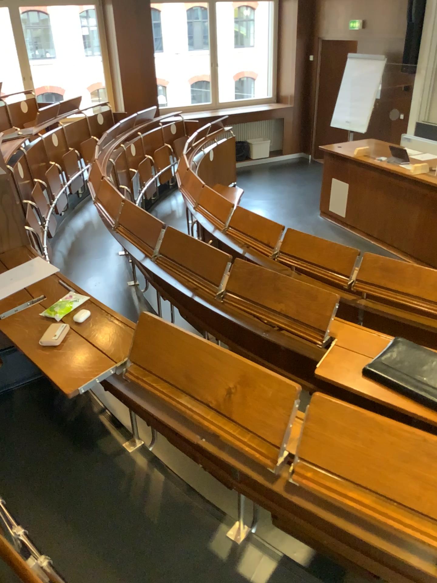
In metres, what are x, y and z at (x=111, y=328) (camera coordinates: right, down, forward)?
(-0.37, 0.15, 1.68)

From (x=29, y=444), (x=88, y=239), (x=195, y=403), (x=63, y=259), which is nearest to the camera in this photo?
(x=195, y=403)

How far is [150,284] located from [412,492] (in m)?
2.65

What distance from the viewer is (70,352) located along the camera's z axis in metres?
1.59

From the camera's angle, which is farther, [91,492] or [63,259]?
[63,259]

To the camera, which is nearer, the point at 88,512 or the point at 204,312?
the point at 88,512

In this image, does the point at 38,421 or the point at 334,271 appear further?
the point at 334,271

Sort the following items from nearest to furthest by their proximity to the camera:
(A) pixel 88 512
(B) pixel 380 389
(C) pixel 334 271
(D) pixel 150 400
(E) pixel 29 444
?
(D) pixel 150 400
(B) pixel 380 389
(A) pixel 88 512
(E) pixel 29 444
(C) pixel 334 271

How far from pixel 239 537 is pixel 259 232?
1970 millimetres

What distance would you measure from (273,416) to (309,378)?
1009 mm

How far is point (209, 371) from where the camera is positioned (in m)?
1.30

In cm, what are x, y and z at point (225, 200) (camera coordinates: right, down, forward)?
(6, -64, 362)

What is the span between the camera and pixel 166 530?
1830 mm

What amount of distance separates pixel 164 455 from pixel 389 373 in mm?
1184

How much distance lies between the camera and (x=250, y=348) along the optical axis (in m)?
2.61

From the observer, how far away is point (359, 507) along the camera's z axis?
1066mm

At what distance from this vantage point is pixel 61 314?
175 cm

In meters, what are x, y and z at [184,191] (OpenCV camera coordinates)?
(-0.29, -0.82, 4.20)

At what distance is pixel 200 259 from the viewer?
8.03 feet

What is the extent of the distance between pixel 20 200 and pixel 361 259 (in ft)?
5.94

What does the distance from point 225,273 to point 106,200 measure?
4.91 ft

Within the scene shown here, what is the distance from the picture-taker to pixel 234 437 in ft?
4.12

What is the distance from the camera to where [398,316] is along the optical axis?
2707 mm
